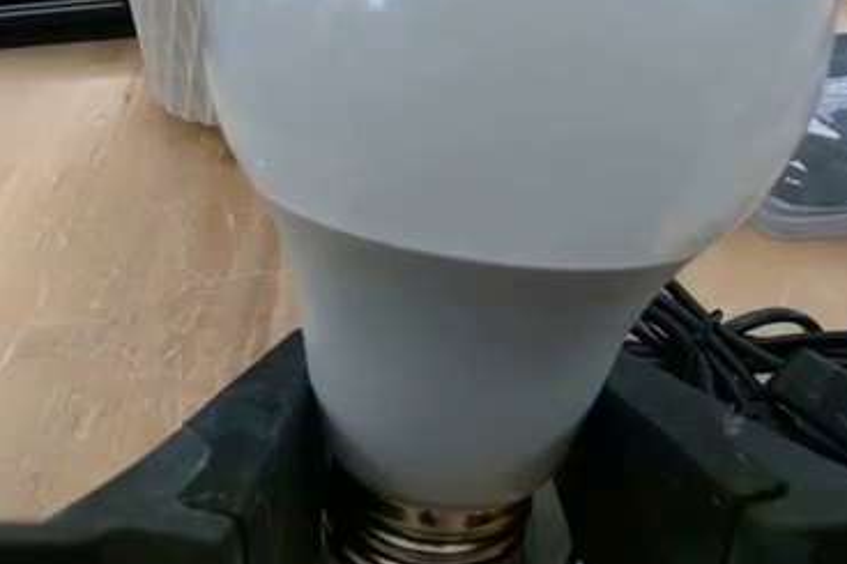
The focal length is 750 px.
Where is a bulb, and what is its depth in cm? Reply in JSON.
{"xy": [521, 3], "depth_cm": 4.9}
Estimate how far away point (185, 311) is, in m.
0.244
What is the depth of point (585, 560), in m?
0.089
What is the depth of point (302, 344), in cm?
9.5
